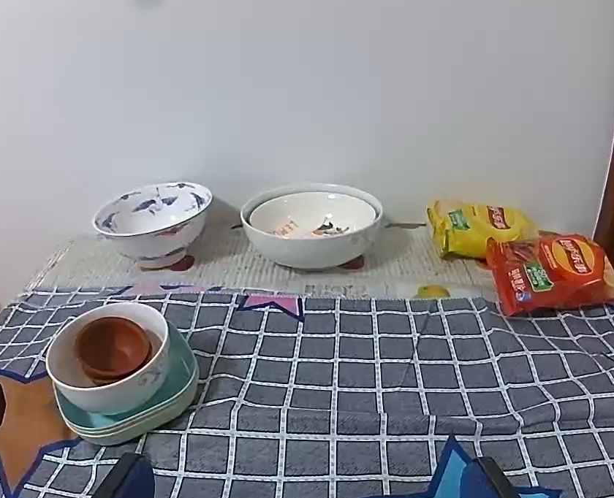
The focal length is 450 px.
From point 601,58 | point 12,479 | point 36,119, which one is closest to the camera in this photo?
point 12,479

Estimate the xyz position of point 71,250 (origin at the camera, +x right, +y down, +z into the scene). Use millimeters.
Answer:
(-407, -14, 710)

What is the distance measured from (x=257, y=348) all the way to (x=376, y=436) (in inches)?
6.67

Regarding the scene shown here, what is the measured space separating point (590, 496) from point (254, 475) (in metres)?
0.290

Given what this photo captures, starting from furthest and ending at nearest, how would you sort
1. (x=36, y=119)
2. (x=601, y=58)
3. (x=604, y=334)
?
(x=36, y=119) > (x=601, y=58) > (x=604, y=334)

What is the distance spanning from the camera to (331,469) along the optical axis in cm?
33.1

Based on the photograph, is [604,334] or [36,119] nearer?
[604,334]

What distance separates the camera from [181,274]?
0.620m

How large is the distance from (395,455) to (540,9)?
672mm

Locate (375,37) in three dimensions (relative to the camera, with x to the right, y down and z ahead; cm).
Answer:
(9.9, -32.1, 61.7)

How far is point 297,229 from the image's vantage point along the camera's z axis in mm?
691

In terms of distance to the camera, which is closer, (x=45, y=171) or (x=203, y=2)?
(x=203, y=2)

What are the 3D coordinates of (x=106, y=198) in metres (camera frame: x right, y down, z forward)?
(-0.347, -0.101, 0.733)

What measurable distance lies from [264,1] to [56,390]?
22.67 inches

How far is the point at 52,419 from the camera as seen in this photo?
0.373m

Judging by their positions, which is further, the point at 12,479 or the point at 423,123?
the point at 423,123

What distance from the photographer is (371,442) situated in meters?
0.353

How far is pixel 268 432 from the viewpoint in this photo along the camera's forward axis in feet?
1.172

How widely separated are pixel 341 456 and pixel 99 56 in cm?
67.3

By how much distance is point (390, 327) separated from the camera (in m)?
0.491

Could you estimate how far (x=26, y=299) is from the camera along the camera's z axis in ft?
1.894

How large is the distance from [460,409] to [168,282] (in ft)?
1.336

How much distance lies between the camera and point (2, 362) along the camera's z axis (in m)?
0.435
